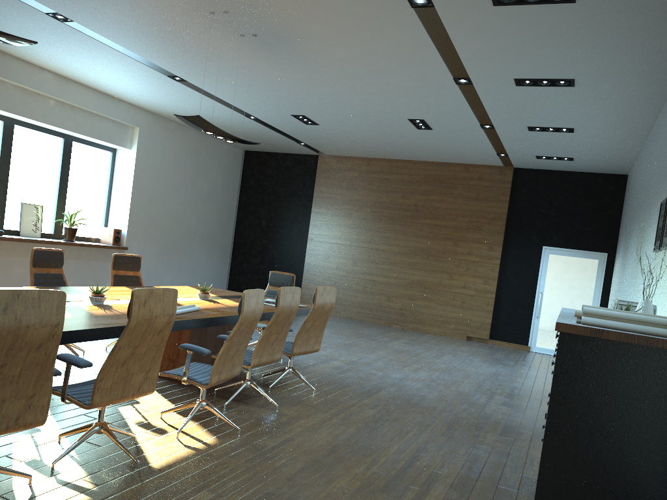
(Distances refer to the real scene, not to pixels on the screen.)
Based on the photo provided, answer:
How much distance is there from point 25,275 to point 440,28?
7.51 metres

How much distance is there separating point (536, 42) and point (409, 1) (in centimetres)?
139

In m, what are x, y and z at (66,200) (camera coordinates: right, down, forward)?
(-4.78, -1.37, 10.35)

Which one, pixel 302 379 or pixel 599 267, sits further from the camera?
pixel 599 267

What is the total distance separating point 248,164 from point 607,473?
1222cm

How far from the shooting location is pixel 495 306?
12073 mm

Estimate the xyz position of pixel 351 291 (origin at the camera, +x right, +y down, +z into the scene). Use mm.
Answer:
(410, 351, 13200)

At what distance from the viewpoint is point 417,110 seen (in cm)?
851

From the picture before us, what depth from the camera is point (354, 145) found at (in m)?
11.9

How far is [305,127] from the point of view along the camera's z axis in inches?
423

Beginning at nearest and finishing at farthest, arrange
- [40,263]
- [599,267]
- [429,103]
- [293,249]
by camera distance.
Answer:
1. [40,263]
2. [429,103]
3. [599,267]
4. [293,249]

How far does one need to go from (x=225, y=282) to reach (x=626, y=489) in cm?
1199

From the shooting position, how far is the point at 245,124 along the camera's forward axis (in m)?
11.2

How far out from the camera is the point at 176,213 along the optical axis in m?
12.4

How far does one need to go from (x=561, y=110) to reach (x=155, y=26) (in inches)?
202

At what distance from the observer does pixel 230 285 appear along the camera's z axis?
14.5 m

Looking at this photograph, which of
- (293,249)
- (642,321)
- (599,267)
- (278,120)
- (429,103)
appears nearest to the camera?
(642,321)

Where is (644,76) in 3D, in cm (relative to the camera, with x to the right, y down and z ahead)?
(323, -208, 599)

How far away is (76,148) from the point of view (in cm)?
1039

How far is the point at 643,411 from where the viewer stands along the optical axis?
340 centimetres

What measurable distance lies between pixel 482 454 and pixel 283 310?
2.06 m

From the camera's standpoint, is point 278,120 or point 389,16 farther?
point 278,120

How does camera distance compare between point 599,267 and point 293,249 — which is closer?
point 599,267
